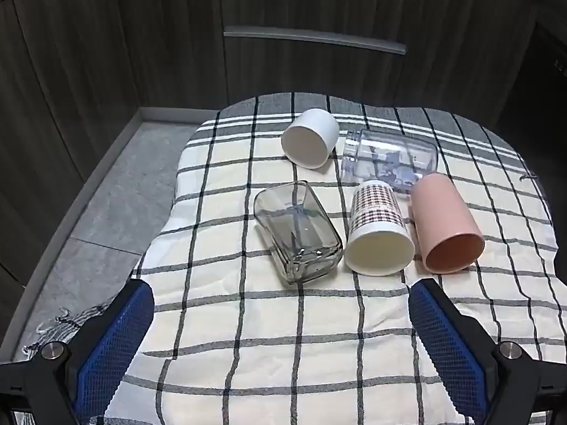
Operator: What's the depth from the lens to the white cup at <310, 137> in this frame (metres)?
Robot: 0.421 metres
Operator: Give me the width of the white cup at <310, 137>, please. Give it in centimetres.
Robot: 6.2 centimetres
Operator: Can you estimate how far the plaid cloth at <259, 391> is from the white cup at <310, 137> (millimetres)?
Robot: 303 millimetres
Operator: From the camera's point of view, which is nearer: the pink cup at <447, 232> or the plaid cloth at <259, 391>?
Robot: the plaid cloth
